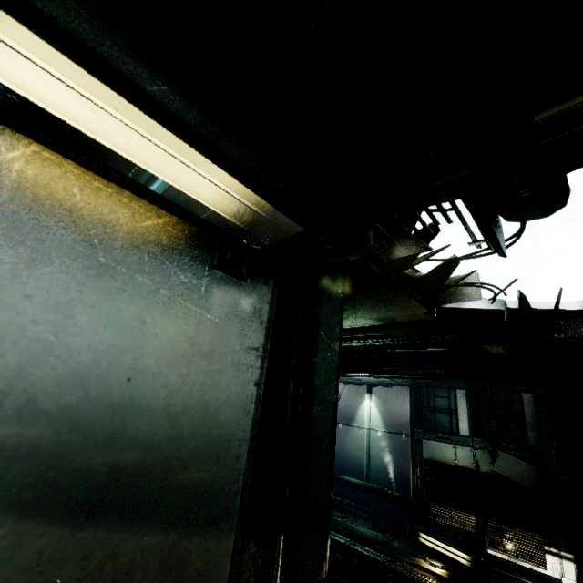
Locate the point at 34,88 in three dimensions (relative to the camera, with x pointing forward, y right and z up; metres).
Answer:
(0.60, -0.53, 0.42)

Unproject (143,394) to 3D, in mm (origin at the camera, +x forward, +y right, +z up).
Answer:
(789, -400, -280)

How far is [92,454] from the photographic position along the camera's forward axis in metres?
0.69

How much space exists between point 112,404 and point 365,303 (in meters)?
2.71

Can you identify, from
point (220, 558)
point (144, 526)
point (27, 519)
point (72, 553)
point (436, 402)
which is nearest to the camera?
point (27, 519)

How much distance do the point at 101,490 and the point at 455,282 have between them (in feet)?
10.3

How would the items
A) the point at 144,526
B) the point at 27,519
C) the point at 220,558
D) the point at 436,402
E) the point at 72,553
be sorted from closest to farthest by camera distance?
the point at 27,519 → the point at 72,553 → the point at 144,526 → the point at 220,558 → the point at 436,402

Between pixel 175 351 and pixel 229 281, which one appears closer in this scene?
pixel 175 351

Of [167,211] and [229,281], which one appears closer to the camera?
[167,211]

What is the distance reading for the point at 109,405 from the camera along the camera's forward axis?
0.73 metres

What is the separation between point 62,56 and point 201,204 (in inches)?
18.1

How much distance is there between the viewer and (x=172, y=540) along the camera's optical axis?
0.78m

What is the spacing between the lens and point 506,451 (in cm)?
860

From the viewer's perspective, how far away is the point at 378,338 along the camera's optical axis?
439cm

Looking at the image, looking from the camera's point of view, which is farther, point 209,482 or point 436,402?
point 436,402

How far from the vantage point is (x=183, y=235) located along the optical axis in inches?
37.5

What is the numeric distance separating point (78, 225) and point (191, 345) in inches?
17.4

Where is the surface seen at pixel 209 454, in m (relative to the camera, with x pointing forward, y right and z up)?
(0.90, -0.25, -0.50)

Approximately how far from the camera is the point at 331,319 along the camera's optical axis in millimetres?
1471

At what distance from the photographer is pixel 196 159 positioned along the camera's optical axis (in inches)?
28.8

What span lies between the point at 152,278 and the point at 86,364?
0.91 feet

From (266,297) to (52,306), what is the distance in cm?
67

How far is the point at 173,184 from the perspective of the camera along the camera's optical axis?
0.83 metres
